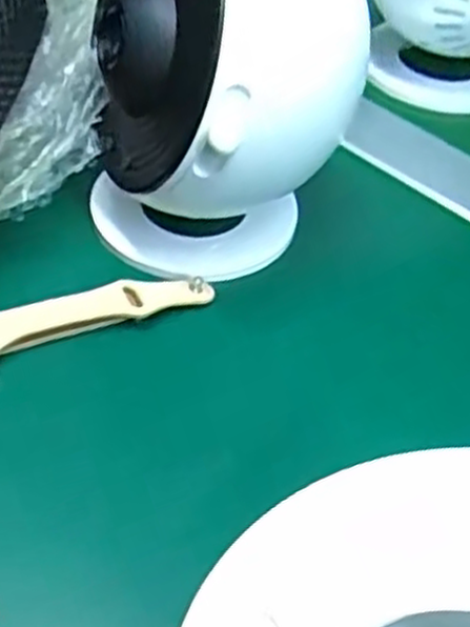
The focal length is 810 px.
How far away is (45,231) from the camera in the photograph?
12.34 inches

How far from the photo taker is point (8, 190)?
300 millimetres

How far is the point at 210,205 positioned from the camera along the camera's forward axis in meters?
0.300

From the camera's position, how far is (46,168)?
30.5 centimetres

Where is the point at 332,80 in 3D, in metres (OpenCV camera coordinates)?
(0.031, -0.075, 0.287)

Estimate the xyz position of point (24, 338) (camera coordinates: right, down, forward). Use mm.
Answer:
(-76, 9, 286)

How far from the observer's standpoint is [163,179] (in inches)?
11.08

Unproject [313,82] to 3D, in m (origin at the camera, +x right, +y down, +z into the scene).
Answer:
(0.024, -0.073, 0.281)

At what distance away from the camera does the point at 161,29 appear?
0.920ft

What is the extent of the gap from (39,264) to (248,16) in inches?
4.66

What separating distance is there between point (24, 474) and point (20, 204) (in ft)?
0.333

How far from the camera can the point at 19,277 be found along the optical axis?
0.309 meters

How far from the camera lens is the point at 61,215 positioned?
1.038 ft

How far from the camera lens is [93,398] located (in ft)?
0.979

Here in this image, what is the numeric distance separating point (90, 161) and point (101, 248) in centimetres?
4.0

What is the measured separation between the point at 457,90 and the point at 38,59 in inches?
9.05
